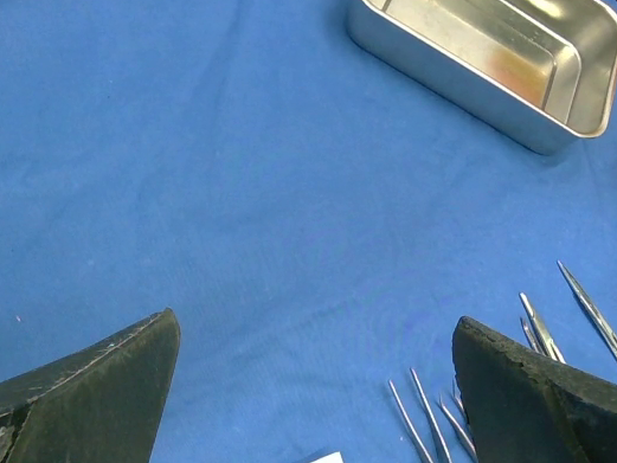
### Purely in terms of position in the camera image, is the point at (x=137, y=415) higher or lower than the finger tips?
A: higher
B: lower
B: lower

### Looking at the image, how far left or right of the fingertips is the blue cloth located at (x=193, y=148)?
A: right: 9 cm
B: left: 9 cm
B: left: 9 cm

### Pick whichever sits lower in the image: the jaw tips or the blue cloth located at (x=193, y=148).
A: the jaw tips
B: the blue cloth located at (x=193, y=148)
A: the jaw tips

